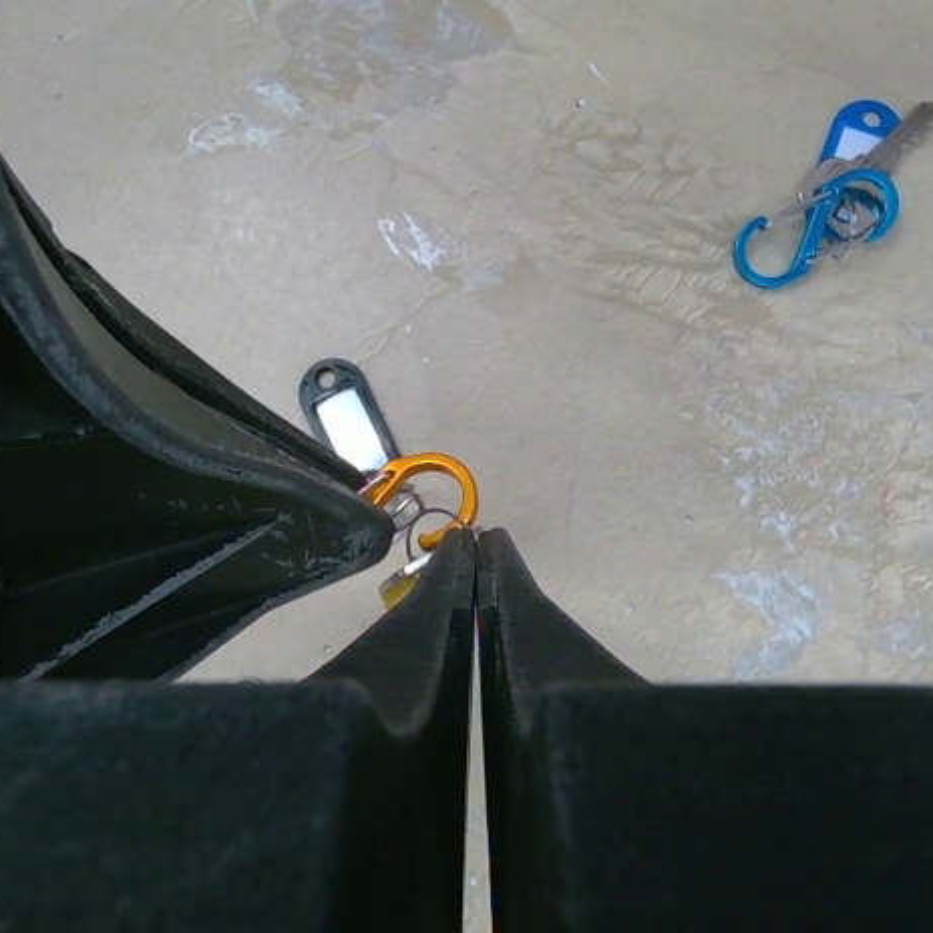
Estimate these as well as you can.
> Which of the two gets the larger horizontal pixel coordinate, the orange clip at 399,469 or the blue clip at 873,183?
the blue clip
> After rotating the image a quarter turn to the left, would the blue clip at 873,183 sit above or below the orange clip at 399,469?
above
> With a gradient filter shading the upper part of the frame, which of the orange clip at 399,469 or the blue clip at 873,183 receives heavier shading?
the blue clip
